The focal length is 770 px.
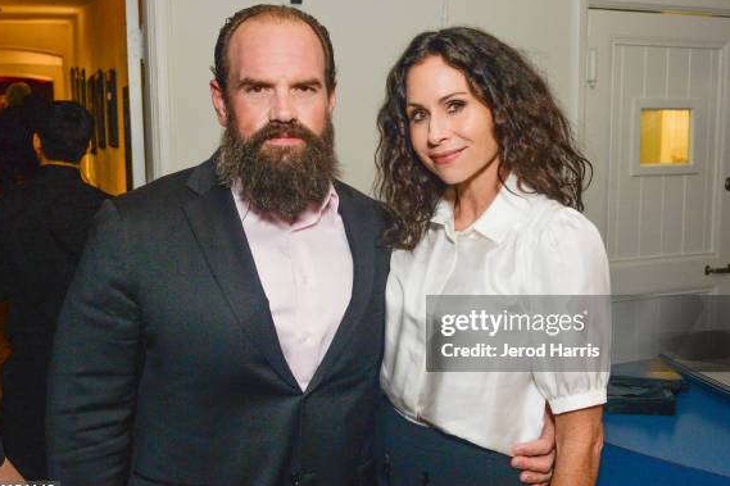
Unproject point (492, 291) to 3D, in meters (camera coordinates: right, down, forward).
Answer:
(0.24, 0.09, 1.42)

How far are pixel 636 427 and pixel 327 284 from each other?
0.75 metres

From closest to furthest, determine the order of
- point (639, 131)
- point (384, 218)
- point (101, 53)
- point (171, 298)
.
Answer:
point (171, 298)
point (384, 218)
point (639, 131)
point (101, 53)

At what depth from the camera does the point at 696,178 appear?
381cm

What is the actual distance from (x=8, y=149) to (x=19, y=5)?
173 inches

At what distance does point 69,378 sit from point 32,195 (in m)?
1.35

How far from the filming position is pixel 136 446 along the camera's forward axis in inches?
58.7

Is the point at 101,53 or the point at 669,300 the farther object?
the point at 101,53

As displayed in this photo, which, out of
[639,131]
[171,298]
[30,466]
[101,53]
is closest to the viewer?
[171,298]

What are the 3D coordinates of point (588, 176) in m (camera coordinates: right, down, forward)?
(1.01, -0.30, 3.47)

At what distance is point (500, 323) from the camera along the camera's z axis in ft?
4.61

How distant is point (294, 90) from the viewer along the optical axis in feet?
5.01

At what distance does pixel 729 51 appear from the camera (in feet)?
12.5

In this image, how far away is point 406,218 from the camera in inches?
64.3

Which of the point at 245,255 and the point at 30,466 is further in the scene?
the point at 30,466

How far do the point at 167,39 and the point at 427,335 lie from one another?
1.72 m

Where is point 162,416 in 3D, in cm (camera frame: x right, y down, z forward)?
(-39, 33, 145)

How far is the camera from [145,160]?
291 centimetres

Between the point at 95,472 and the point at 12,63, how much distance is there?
9.81 meters

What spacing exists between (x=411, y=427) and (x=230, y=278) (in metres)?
0.46

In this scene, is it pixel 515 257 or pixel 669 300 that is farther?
pixel 669 300

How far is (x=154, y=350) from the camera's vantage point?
1438 mm

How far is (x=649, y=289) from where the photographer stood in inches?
145
